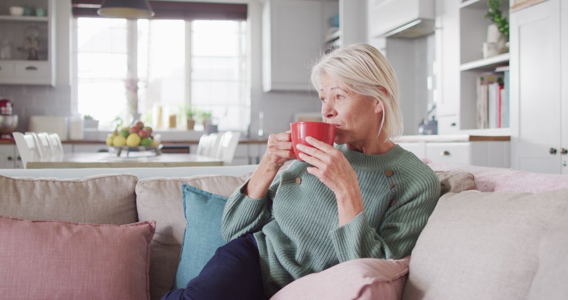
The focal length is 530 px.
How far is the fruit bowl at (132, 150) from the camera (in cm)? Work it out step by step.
Opposite edges: (109, 151), (161, 150)
Real size ≈ 34.5 cm
Apparent size = √((161 − 109)² + (151 − 150)²) = 52 px
Depth = focal length × real size / apparent size = 530 × 34.5 / 52 = 351.6 cm
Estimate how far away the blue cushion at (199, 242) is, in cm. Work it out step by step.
Opposite edges: (190, 185), (183, 288)
Real size ≈ 29.5 cm
Apparent size = √((190 − 183)² + (288 − 185)²) = 103 px
Depth = focal length × real size / apparent size = 530 × 29.5 / 103 = 151.8 cm
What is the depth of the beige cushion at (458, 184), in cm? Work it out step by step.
Opposite edges: (440, 183), (474, 177)
Real size ≈ 9.0 cm
Apparent size = √((474 − 440)² + (183 − 177)²) = 35 px
Depth = focal length × real size / apparent size = 530 × 9.0 / 35 = 136.3 cm
